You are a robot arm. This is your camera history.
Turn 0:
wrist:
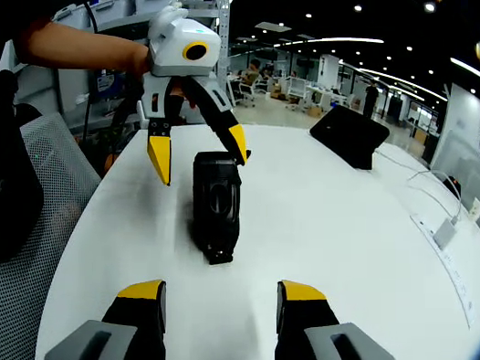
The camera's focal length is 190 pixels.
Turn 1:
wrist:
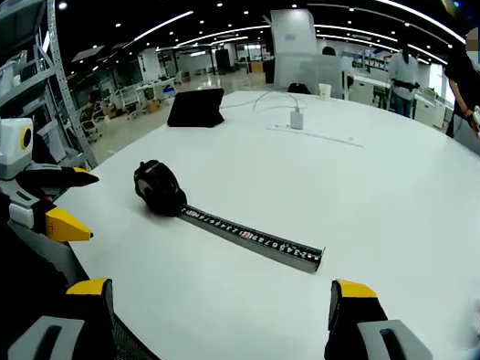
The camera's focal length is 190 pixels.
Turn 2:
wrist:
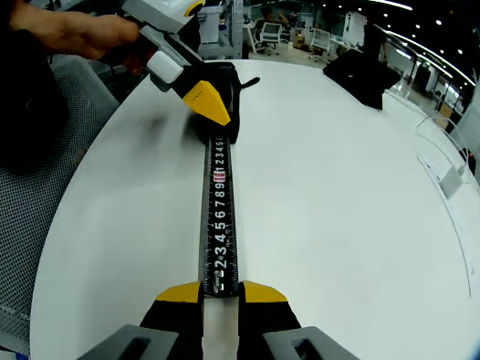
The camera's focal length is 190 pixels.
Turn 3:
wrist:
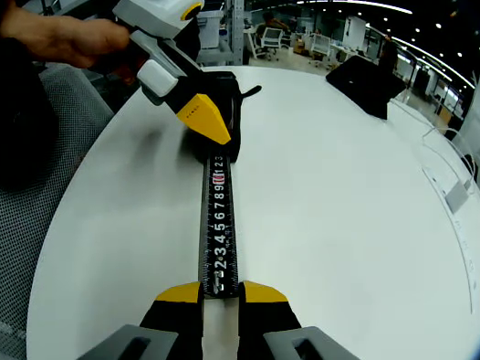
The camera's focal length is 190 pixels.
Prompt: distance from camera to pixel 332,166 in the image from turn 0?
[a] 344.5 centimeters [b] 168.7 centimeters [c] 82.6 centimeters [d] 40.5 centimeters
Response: [d] 40.5 centimeters

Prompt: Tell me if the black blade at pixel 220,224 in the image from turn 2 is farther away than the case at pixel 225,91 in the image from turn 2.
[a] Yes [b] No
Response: [b] No

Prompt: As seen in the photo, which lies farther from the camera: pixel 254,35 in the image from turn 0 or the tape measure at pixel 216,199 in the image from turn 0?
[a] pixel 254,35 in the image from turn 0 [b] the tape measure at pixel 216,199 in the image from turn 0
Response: [a] pixel 254,35 in the image from turn 0

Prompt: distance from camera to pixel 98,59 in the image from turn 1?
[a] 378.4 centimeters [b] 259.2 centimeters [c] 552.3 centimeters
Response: [a] 378.4 centimeters

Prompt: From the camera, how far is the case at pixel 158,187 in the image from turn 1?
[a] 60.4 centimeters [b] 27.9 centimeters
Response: [b] 27.9 centimeters

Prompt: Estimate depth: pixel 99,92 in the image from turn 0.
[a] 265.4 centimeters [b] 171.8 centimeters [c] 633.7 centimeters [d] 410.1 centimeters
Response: [b] 171.8 centimeters

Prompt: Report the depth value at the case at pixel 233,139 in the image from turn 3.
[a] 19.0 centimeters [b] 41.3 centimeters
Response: [a] 19.0 centimeters

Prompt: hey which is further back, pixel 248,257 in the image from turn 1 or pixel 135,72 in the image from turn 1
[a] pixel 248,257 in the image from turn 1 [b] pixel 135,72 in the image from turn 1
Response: [b] pixel 135,72 in the image from turn 1

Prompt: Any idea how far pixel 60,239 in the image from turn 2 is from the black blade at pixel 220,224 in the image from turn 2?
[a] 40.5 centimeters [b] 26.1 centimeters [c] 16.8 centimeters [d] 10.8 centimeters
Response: [c] 16.8 centimeters

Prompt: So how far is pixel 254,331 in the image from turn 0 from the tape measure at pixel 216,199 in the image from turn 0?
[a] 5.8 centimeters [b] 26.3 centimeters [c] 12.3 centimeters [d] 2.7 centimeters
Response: [c] 12.3 centimeters

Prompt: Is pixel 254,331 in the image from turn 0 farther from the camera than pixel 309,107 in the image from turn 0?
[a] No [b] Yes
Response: [a] No

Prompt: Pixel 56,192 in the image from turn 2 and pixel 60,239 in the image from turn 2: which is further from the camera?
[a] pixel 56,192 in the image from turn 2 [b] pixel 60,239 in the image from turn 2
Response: [a] pixel 56,192 in the image from turn 2

